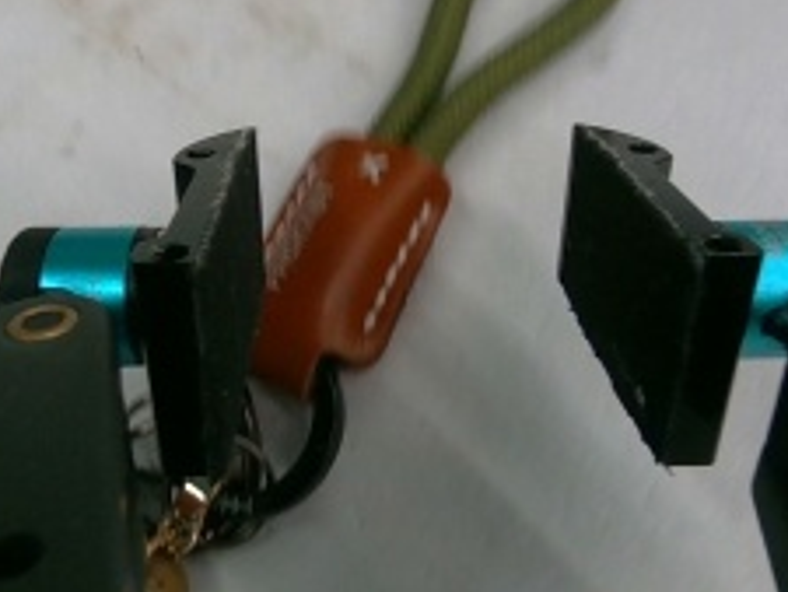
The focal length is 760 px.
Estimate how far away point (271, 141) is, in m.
0.13
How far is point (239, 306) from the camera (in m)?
0.09
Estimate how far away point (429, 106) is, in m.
0.13
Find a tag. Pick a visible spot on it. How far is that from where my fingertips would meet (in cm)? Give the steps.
Where the fingertips would meet: pixel (412, 274), depth: about 11.2 cm
Tag: pixel (362, 211), depth: about 11.7 cm
Forward = object depth - fingertip depth = 11.7 - 11.2 = 0.5 cm
Right of the fingertips: about -0.7 cm
Down from the fingertips: about -0.9 cm
Straight-line distance = sqrt(forward^2 + right^2 + down^2) = sqrt(0.5^2 + (-0.7)^2 + (-0.9)^2) = 1.2 cm
